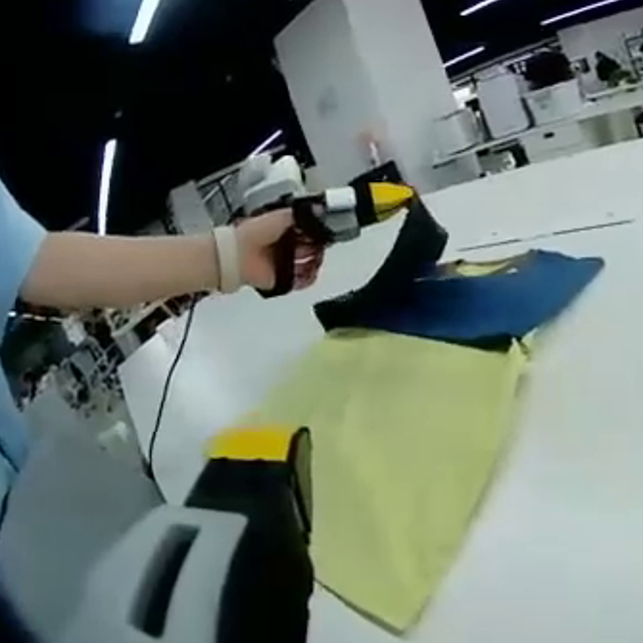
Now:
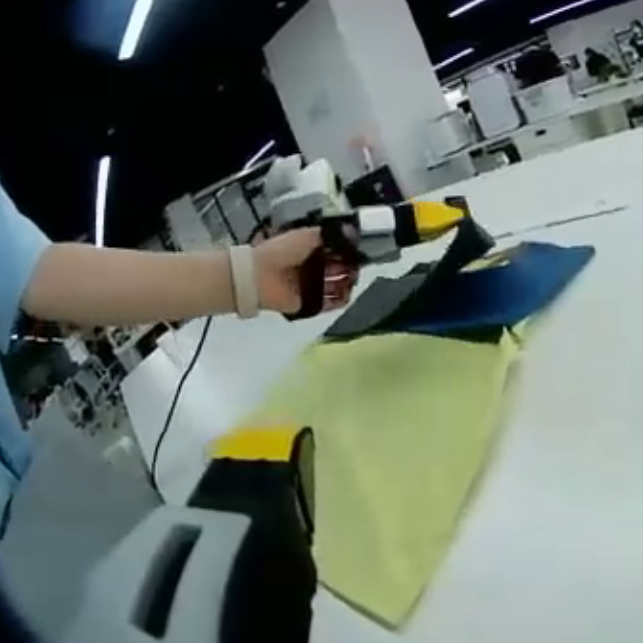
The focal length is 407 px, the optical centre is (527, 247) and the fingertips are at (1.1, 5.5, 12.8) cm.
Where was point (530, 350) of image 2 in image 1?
[539, 361]
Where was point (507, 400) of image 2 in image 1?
[517, 410]
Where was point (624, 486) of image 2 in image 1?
[632, 498]
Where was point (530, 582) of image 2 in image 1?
[538, 590]
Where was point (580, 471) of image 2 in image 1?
[589, 483]
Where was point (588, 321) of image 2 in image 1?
[597, 334]
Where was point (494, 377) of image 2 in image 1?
[502, 386]
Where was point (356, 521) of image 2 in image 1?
[357, 524]
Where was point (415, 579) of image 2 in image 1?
[421, 585]
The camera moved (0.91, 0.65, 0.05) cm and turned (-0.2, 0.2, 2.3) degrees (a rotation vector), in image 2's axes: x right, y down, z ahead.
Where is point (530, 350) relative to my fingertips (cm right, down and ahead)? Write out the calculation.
Same point in image 1: (539, 361)
Lens distortion: small
Without the rotation = (539, 361) rotated by (0.2, -0.2, -2.3) degrees = (542, 359)
Disparity in x = 542 - 530 = 12 px
Pixels from centre = 542 - 527 = 15 px
Depth = (focal length × move right - pixels from centre × move ahead) / disparity = (407 × 0.91 - 15 × 0.05) / 12 = (370.37 - 0.75) / 12 = 369.62 / 12 = 30.8 cm
Right of the camera = (x - centre x) × depth / focal length = (530 - 527) × 30.8 / 407 = 0.2 cm
Down from the camera = (y - centre y) × depth / focal length = (350 - 247) × 30.8 / 407 = 7.8 cm
From the fingertips = (right, down, depth) - fingertips = (0.2, 7.8, 30.8) - (1.1, 5.5, 12.8) = (-0.9, 2.3, 18.0) cm
Is that point where the fingertips would close? no
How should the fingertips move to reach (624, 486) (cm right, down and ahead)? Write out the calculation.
Same point in image 1: (632, 498)
Lens distortion: too large to triangulate
Depth by eye ≈ 17.0 cm
Right of the camera ≈ 4.8 cm
Down from the camera ≈ 11.6 cm
From the fingertips = (right, down, depth) - fingertips = (4.8, 11.6, 17.0) - (1.1, 5.5, 12.8) = (3.7, 6.1, 4.2) cm
Is that point where the fingertips would close? no
